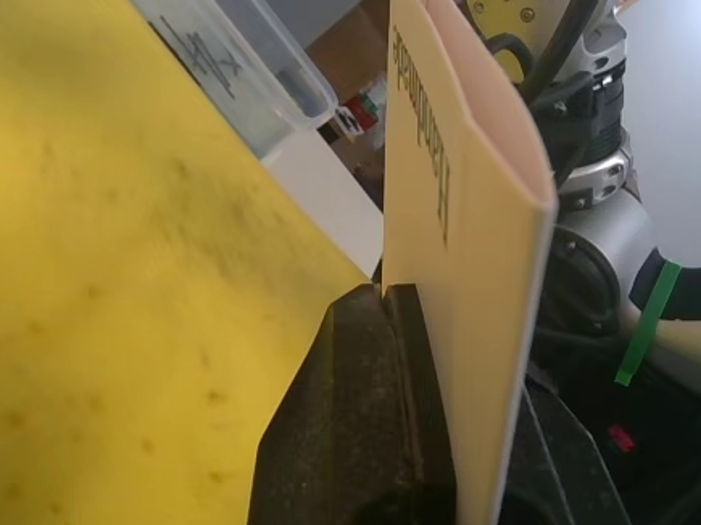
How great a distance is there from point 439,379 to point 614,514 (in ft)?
0.068

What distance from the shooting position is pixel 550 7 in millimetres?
254

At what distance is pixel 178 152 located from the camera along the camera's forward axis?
33.7cm

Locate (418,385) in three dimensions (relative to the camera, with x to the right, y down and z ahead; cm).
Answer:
(0.7, 1.3, 6.5)

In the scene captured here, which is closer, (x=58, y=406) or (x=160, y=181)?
(x=58, y=406)

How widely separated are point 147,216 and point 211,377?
0.263 ft

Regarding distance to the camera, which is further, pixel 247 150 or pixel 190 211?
pixel 247 150

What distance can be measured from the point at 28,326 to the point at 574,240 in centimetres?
24.3

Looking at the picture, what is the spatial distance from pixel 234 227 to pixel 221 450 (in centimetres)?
14.0

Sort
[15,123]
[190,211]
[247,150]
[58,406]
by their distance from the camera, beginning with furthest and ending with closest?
[247,150] → [190,211] → [15,123] → [58,406]

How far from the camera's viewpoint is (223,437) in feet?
0.789

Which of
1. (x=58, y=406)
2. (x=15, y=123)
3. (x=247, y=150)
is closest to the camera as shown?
(x=58, y=406)

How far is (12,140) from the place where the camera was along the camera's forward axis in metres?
0.238

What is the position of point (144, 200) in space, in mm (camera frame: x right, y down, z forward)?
(-94, -28, 287)

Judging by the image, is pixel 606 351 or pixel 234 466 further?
pixel 606 351

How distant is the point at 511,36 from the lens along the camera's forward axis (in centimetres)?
26.1

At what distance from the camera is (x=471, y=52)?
70 mm

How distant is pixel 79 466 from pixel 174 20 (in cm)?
32.7

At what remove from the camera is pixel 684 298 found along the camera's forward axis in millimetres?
304

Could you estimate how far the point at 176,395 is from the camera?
0.233 meters

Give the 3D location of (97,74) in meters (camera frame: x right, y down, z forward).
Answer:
(-0.127, -0.094, 0.315)

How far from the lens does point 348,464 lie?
0.196ft

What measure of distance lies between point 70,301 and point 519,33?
0.670 feet
